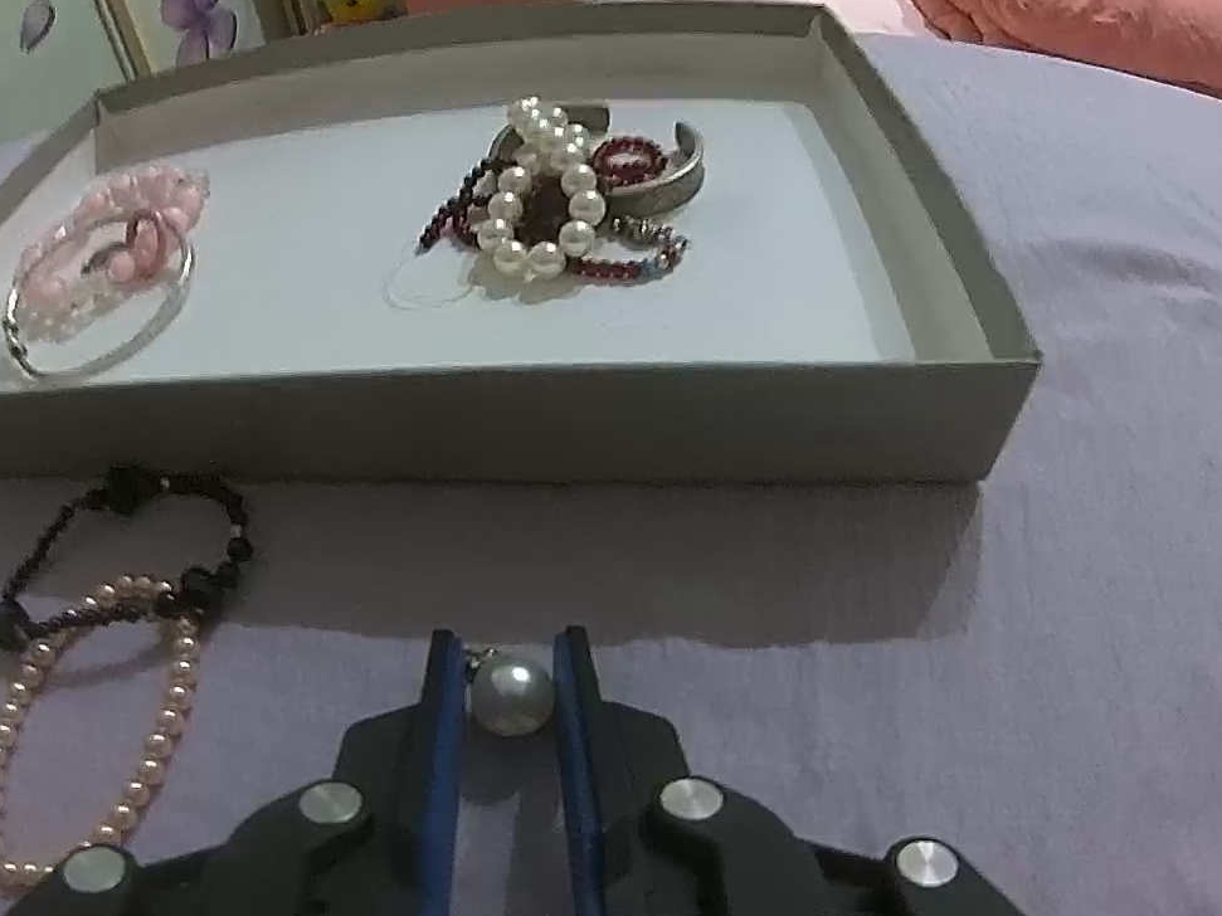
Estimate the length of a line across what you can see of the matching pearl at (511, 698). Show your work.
Real span ~ 1.3 cm
Edges: (504, 735), (520, 654)
Span in pixels = sqrt((520 - 504)**2 + (735 - 654)**2) = 83 px
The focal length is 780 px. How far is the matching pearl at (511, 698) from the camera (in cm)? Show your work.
Depth = focal length * real span / span in pixels = 780 * 1.3 / 83 = 12.2 cm
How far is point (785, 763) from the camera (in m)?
0.11
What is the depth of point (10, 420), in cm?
15.8
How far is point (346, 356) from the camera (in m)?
0.19
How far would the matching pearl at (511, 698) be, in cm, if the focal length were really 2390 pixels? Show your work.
Depth = focal length * real span / span in pixels = 2390 * 1.3 / 83 = 37.4 cm
